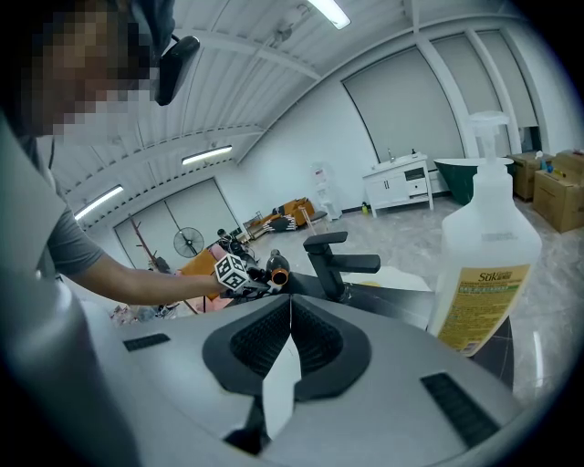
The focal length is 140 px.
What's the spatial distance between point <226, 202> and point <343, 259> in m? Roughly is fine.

4.8

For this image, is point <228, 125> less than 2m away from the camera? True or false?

False

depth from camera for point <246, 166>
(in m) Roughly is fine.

4.3

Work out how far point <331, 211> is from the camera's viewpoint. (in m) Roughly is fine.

3.0

